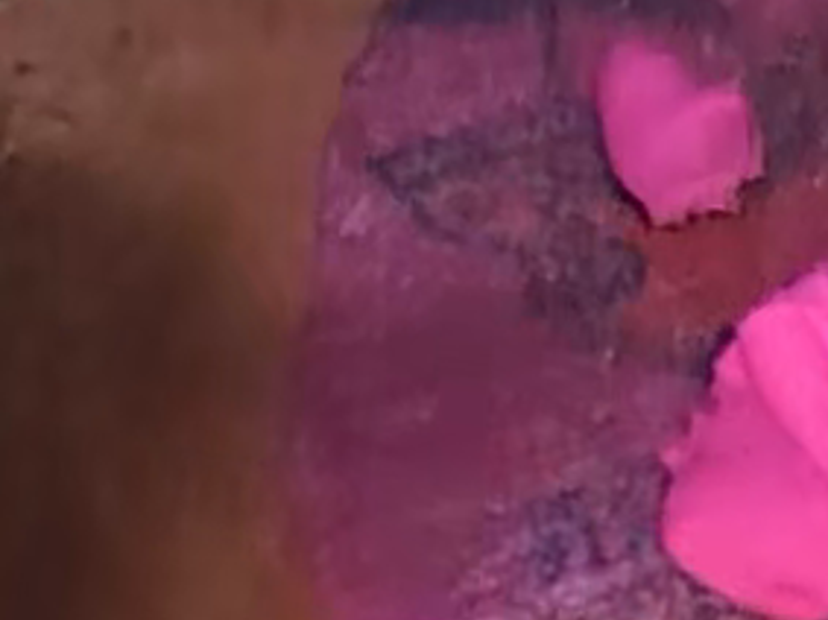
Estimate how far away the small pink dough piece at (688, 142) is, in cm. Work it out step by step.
Endpoints: (656, 41), (656, 225)
Real size ≈ 4.9 cm
Apparent size = 225 - 41 = 184 px
Focal length ≈ 2010 px
Depth = focal length × real size / apparent size = 2010 × 4.9 / 184 = 53.5 cm
